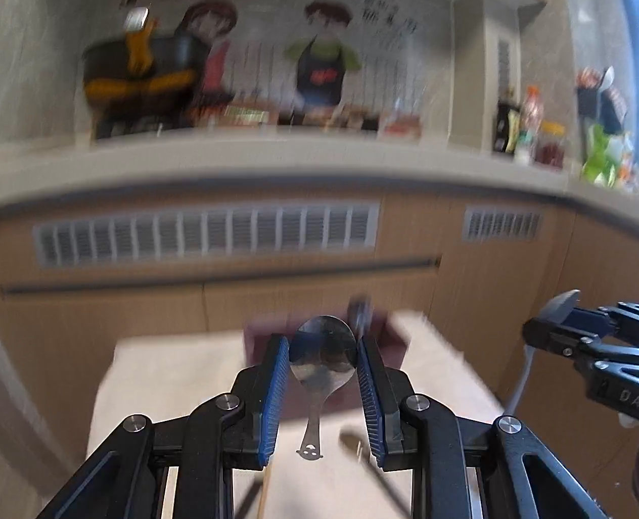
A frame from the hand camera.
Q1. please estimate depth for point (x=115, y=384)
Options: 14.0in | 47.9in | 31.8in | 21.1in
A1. 14.0in

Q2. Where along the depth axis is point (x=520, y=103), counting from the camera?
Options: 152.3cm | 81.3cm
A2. 81.3cm

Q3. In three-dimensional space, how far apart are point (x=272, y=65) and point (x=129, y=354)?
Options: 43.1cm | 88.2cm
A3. 88.2cm

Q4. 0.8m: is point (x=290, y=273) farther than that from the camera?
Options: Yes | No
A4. No

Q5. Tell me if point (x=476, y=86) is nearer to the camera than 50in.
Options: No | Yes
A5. Yes

